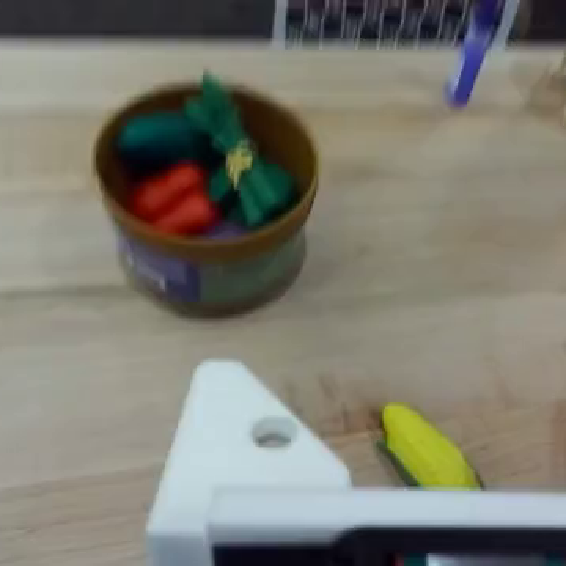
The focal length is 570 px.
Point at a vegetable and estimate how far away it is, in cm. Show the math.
Pixel: (425, 448)
Endpoints: (402, 476), (444, 434)
Size in pixels = sqrt((444 - 402)**2 + (476 - 434)**2) = 59 px
True size ~ 3.8 cm
Depth = focal length * true size / size in pixels = 570 * 3.8 / 59 = 36.7 cm
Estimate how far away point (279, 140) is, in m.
0.415
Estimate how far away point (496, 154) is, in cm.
55.6
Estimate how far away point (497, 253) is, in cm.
48.9
